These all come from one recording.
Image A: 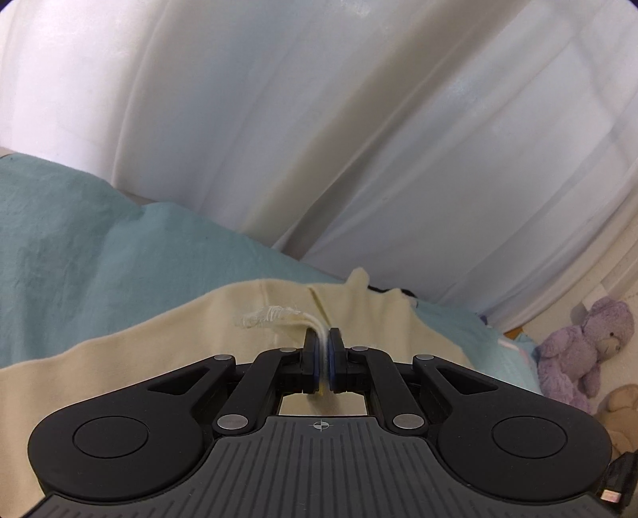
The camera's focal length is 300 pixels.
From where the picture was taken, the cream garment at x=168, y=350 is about 19.0 centimeters away.
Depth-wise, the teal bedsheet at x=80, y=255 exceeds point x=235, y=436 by 14.2 centimeters.
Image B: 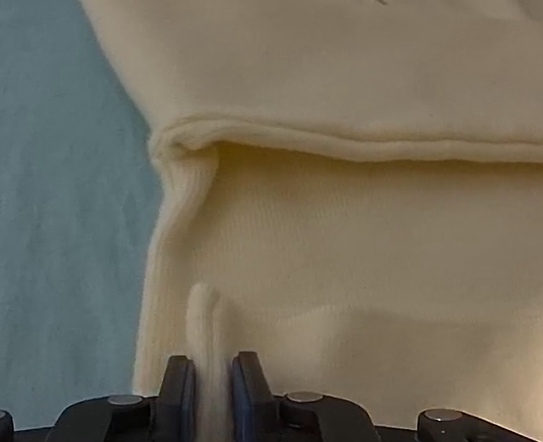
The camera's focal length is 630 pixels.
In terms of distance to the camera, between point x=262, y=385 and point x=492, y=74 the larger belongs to point x=492, y=74.
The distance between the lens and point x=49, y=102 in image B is 25.2 centimeters.
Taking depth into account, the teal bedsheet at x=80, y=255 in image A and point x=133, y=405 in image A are 21.6 centimeters apart.
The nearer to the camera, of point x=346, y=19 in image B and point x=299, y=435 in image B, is point x=299, y=435 in image B.
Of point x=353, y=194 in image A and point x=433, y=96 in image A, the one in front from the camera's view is point x=433, y=96 in image A.
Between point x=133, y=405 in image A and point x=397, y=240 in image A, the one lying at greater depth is point x=397, y=240 in image A.
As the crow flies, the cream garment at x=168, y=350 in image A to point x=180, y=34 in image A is 27.9 centimeters.
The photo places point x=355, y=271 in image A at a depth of 35.3 centimeters.
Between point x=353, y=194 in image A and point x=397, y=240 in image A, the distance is 13.4 centimeters.
